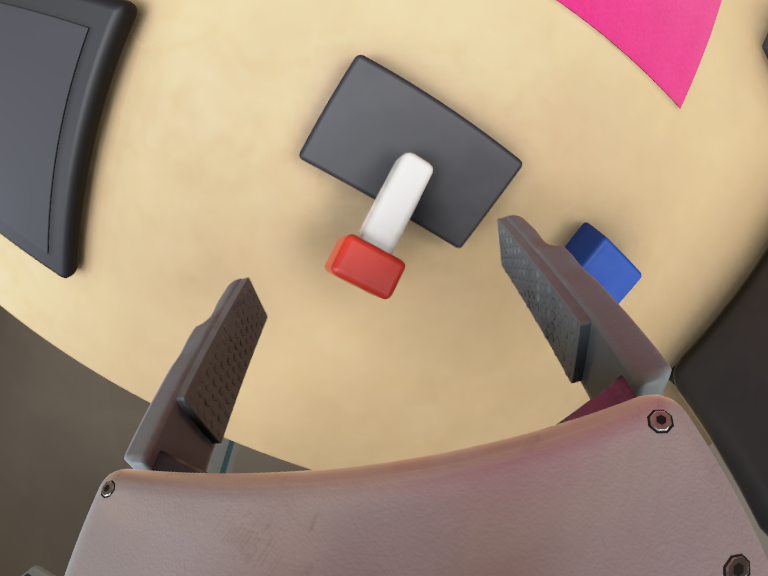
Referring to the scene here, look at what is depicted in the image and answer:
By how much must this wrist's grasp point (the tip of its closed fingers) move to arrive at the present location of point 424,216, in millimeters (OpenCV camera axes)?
(25, -30, 36)

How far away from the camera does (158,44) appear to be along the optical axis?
14.0cm

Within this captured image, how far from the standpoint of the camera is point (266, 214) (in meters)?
0.20

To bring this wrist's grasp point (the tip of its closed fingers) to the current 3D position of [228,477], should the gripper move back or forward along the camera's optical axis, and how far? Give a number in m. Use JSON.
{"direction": "back", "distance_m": 0.097}

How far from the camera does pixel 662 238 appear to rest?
0.21 metres

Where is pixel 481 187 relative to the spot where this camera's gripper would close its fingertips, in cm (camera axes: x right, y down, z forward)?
(5.4, -4.4, 2.8)

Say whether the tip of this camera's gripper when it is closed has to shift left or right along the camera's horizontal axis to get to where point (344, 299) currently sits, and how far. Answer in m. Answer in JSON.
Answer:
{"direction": "left", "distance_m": 0.021}

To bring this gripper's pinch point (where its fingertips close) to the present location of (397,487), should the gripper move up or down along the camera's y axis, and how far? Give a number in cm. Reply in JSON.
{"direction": "down", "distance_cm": 3.3}

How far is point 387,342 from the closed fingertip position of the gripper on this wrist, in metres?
0.11

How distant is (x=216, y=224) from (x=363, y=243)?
0.11m

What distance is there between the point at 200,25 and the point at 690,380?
46.1 cm

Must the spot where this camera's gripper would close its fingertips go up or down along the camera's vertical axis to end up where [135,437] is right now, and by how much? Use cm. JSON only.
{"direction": "down", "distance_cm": 4.7}

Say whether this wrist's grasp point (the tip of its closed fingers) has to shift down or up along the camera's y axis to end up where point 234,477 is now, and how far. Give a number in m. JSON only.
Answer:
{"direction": "down", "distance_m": 0.038}

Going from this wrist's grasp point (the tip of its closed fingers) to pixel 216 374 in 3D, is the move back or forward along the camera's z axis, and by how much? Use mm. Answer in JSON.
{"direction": "back", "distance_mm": 40}

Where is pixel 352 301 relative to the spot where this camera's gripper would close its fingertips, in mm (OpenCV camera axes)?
(-16, 16, 84)

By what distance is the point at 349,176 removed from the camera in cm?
17.0

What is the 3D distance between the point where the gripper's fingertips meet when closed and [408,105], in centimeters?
8.0

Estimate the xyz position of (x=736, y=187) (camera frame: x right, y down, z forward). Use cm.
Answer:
(28.8, -8.2, 18.3)

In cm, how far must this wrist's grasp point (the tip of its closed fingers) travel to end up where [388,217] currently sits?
2.3

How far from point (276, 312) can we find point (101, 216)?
0.477 ft
